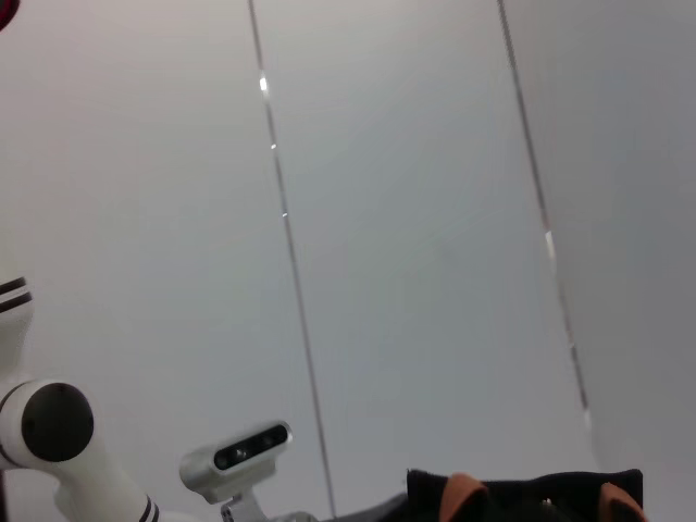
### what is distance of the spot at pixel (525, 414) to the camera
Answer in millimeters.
976 millimetres

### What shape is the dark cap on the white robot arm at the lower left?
The dark cap is round.

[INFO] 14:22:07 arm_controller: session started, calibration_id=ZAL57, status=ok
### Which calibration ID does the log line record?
The log line records the calibration ID ZAL57.

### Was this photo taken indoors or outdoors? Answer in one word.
Indoors

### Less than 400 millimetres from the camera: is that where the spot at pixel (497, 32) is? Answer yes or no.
no

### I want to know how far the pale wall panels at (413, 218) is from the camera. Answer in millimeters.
972 millimetres

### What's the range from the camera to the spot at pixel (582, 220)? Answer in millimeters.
938 millimetres

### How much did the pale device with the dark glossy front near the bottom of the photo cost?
I can't tell its price from the photo.

